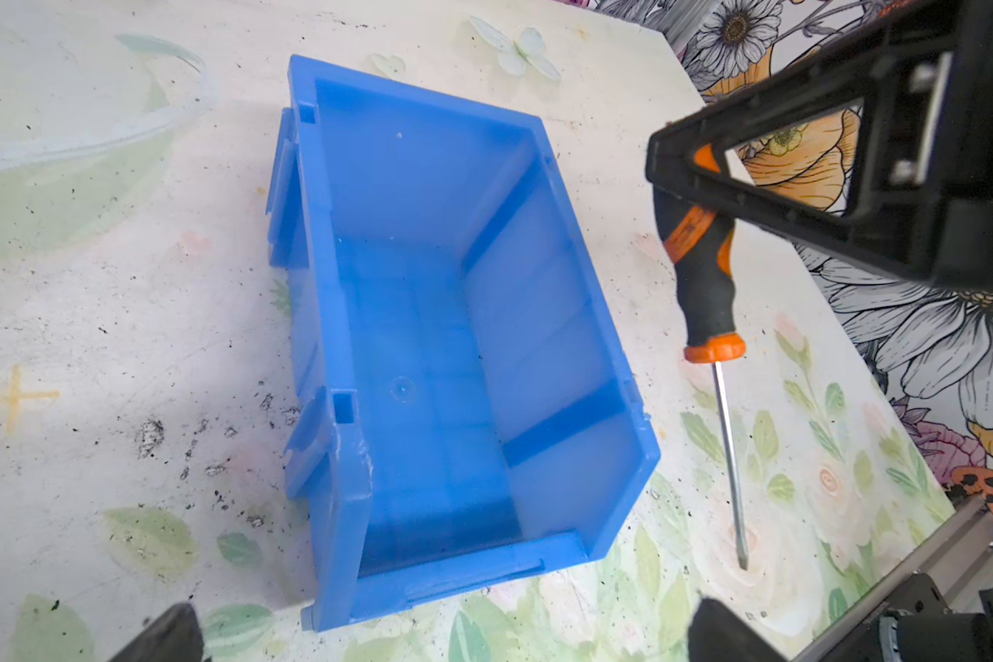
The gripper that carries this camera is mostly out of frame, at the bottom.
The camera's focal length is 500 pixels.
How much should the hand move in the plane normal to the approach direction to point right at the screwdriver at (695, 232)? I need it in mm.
Right 86 mm, up 46 mm.
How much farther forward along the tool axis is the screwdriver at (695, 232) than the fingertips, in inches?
~4.2 in.
